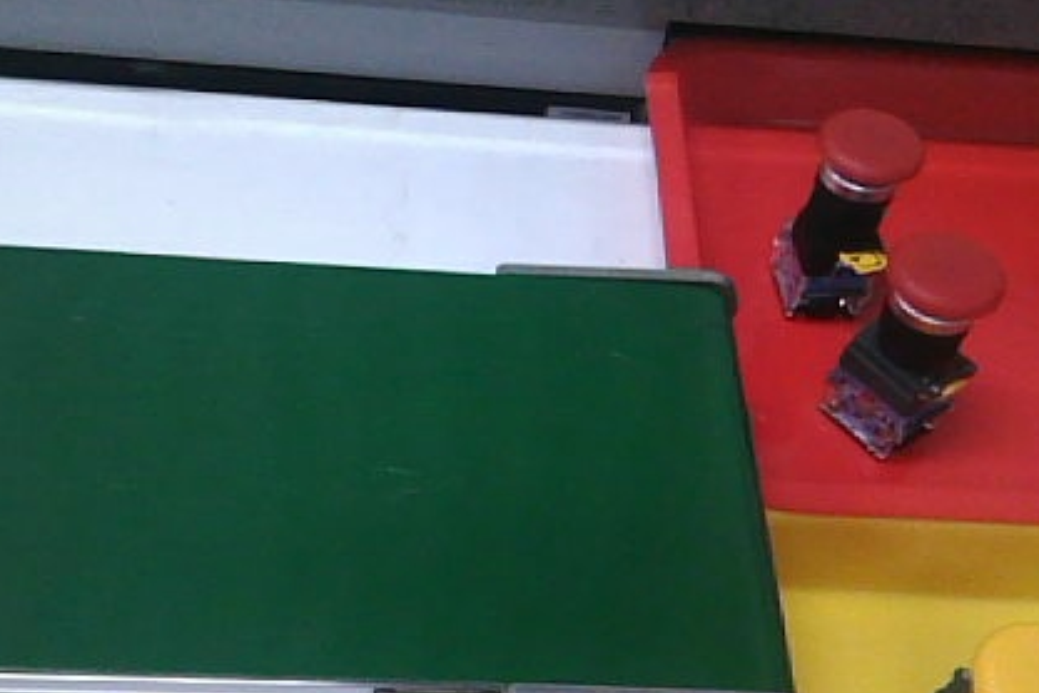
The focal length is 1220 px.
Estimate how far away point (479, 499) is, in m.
0.349
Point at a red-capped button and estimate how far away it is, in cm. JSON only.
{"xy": [870, 148], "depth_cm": 44.1}
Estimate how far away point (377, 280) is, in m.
0.394
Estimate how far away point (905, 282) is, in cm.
40.1
